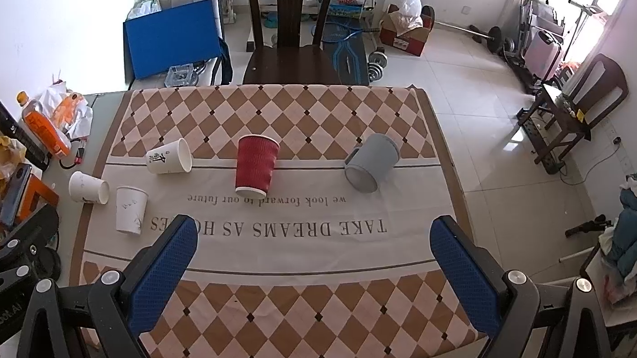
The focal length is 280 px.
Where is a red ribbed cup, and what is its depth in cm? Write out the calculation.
Location: (256, 149)
Opposite edges: (251, 197), (260, 135)
Span in the image = √((260 − 251)² + (197 − 135)²) = 63 px
True span ≈ 12.3 cm
Depth = focal length × true span / span in the image = 280 × 12.3 / 63 = 54.7 cm
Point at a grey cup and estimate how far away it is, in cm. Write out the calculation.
Location: (372, 159)
Opposite edges: (352, 185), (388, 137)
Span in the image = √((388 − 352)² + (185 − 137)²) = 60 px
True span ≈ 12.6 cm
Depth = focal length × true span / span in the image = 280 × 12.6 / 60 = 58.8 cm
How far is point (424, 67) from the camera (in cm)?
205.7
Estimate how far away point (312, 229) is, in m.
0.53
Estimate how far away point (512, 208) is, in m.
1.34
